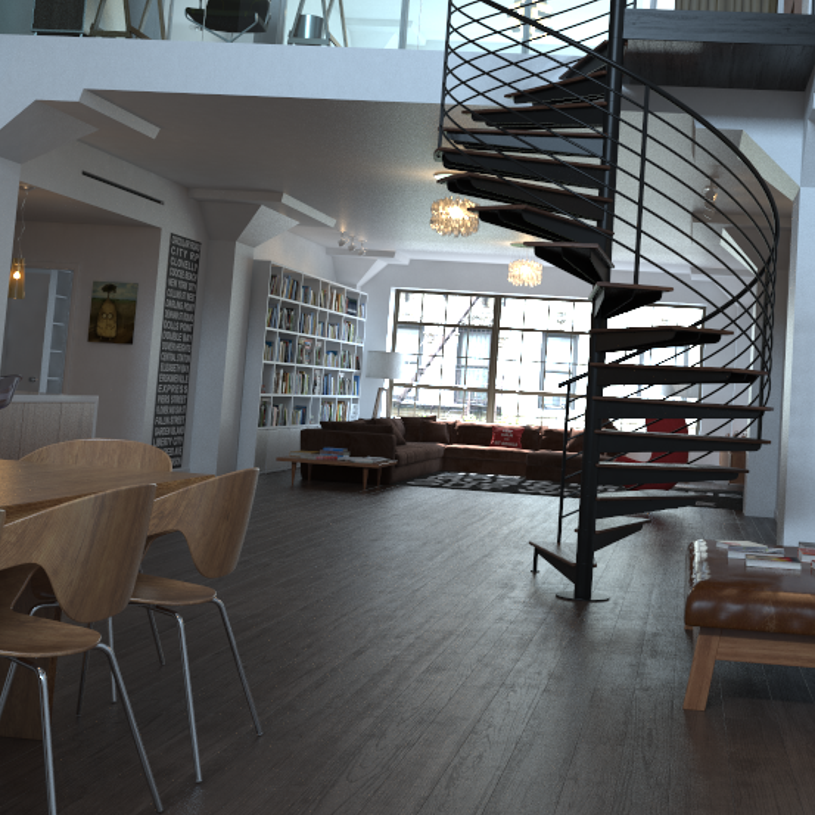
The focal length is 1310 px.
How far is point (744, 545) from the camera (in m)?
6.050
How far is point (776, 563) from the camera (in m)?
5.460
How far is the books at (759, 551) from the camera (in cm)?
574.4
